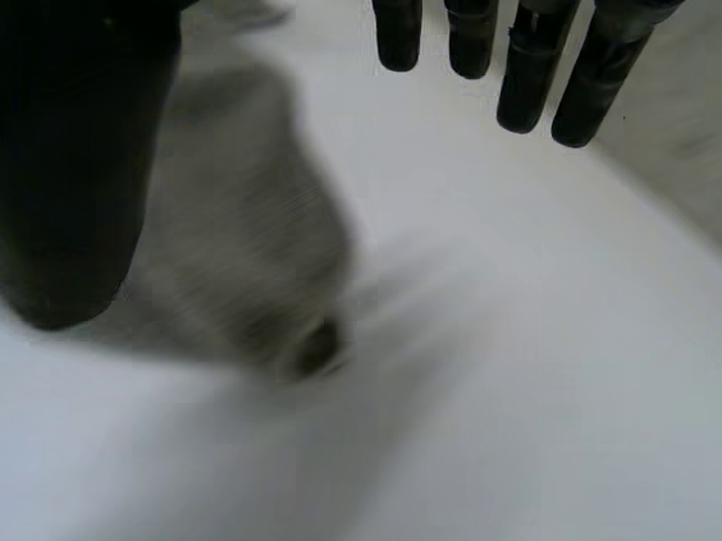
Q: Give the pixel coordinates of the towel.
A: x=224, y=223
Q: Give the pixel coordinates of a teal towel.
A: can't see any teal towel
